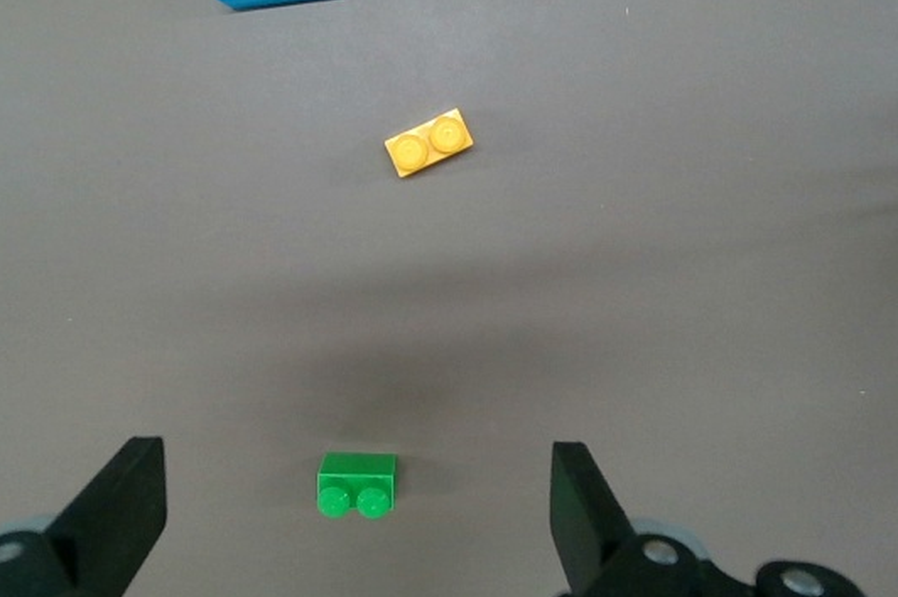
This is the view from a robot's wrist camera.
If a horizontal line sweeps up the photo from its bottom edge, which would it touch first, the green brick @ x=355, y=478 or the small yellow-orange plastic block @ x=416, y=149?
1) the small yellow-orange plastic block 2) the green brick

2

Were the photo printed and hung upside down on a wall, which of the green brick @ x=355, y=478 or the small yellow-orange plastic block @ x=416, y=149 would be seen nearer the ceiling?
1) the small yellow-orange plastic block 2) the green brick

2

